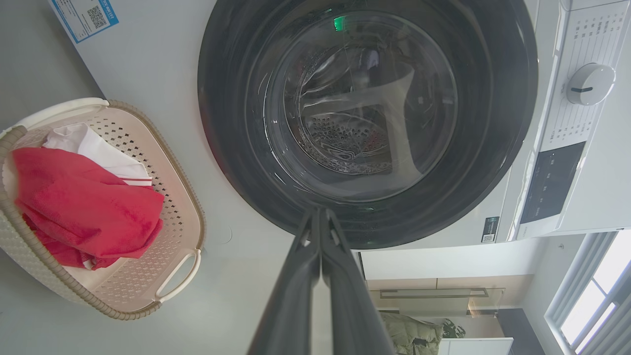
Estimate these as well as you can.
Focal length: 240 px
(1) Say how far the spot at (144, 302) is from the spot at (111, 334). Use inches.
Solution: 6.6 inches.
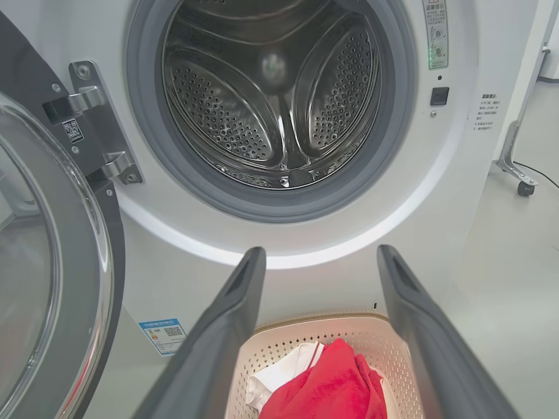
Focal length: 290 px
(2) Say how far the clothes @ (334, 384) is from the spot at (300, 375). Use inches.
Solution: 3.0 inches.
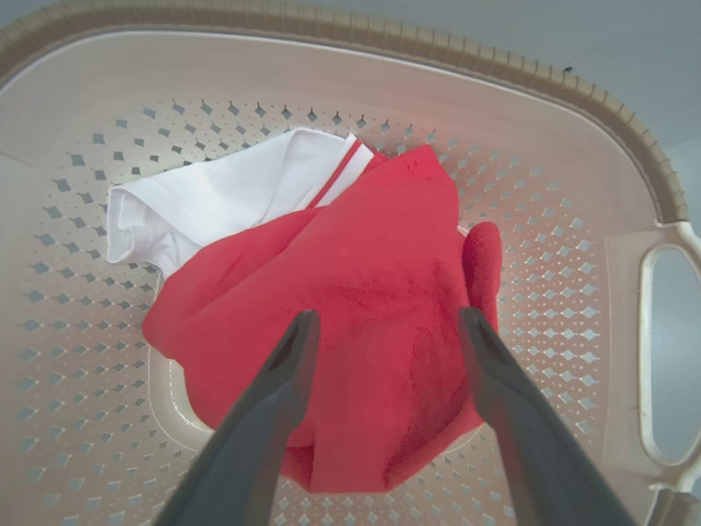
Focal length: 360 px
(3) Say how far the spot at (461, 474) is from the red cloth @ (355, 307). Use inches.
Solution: 5.2 inches.
